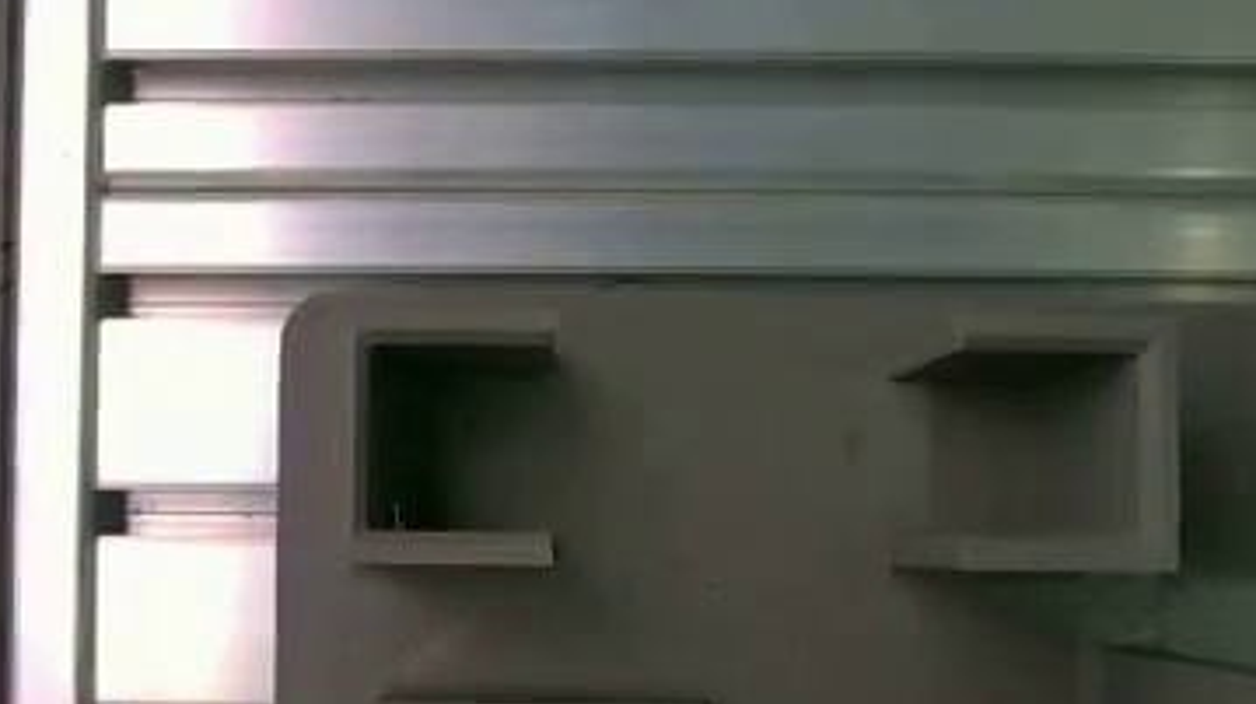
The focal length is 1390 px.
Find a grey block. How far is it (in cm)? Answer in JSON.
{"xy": [1040, 411], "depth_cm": 24.1}
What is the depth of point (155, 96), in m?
0.259
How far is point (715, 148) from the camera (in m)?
0.255
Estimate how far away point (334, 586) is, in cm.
24.6
